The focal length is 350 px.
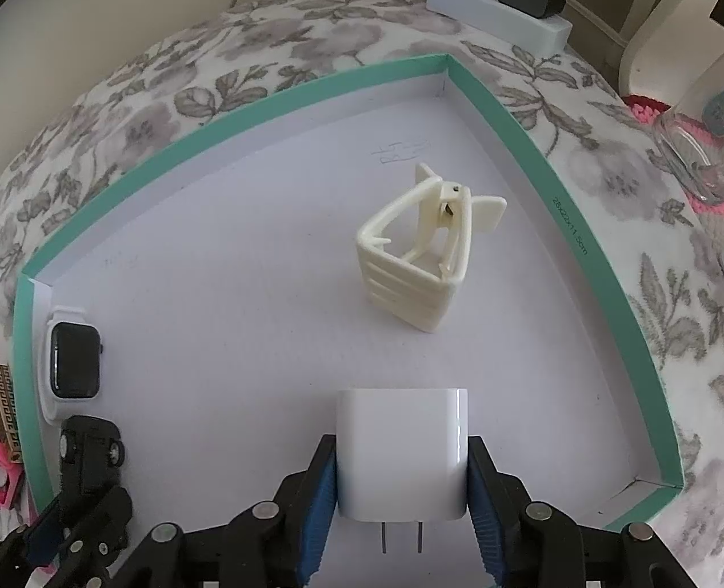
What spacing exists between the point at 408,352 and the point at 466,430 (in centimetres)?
4.2

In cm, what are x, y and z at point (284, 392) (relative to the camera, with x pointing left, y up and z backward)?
(3.2, -3.8, -13.5)

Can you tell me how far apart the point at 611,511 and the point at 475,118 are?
0.197m

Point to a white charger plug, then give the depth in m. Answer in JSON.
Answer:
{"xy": [402, 452], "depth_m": 0.097}

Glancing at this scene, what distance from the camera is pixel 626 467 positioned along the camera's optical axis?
106 mm

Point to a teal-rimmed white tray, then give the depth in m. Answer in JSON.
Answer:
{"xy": [541, 161], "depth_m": 0.129}

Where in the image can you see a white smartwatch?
(70, 361)

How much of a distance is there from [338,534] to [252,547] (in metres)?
0.070

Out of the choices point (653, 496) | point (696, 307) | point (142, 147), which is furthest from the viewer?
point (142, 147)

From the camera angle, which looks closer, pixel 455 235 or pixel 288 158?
pixel 455 235

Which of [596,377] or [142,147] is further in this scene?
[142,147]

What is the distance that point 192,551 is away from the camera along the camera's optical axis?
2.36 inches

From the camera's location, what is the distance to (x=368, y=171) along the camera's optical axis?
0.166 m

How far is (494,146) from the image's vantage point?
15.6cm

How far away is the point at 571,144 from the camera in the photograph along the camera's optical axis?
16.7cm

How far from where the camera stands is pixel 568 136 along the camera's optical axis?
6.66 inches

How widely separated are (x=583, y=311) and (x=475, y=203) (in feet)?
0.226

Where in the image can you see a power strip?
(498, 12)

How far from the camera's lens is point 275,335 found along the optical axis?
0.143m

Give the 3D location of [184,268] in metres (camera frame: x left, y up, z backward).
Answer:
(0.089, 0.015, -0.161)

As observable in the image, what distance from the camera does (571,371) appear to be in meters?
0.124
